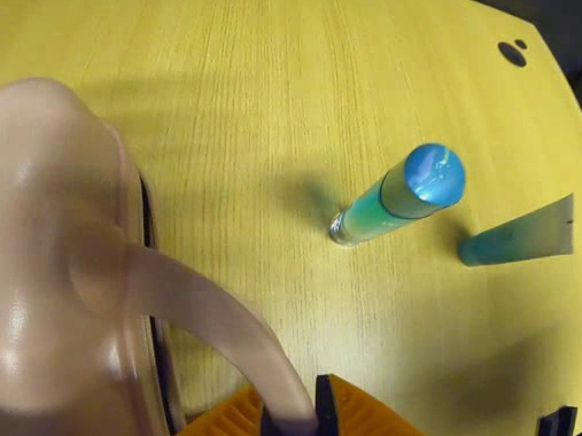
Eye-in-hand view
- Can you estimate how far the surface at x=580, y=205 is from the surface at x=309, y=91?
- 14.8 inches
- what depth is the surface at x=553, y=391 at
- 11.7 inches
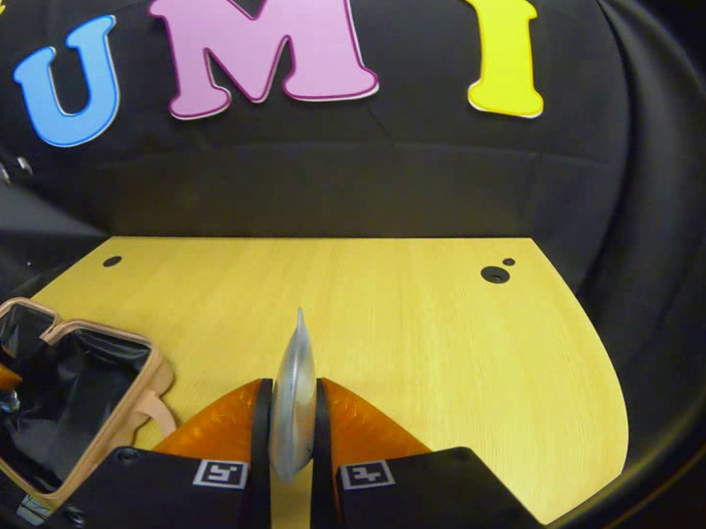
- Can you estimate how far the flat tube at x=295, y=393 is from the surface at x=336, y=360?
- 11.8 inches
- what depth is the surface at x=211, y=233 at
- 26.1 inches
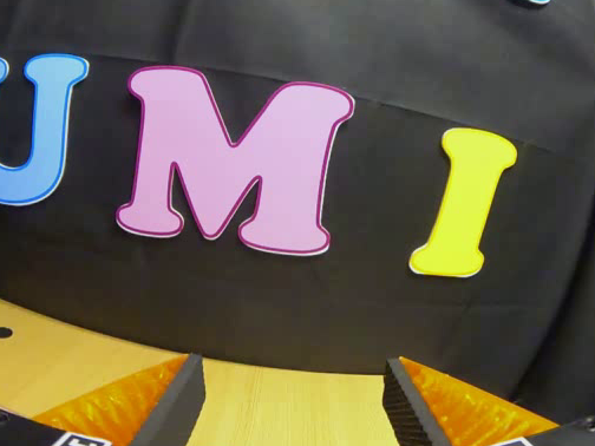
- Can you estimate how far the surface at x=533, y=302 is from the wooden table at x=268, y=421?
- 24.6 inches
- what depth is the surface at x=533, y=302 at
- 28.3 inches
